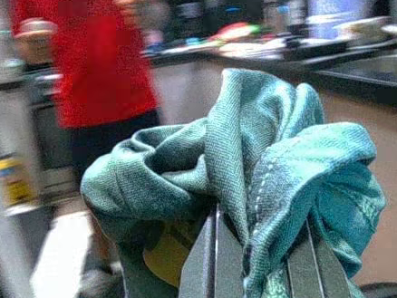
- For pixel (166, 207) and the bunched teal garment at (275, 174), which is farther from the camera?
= pixel (166, 207)
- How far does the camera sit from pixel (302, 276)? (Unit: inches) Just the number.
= 2.7
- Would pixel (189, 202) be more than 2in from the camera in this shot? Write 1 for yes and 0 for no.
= 1
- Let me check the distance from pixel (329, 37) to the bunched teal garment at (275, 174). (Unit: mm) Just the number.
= 1408
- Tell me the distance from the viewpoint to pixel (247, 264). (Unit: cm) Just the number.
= 7.2
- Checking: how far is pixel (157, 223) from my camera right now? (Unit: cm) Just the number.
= 11.8
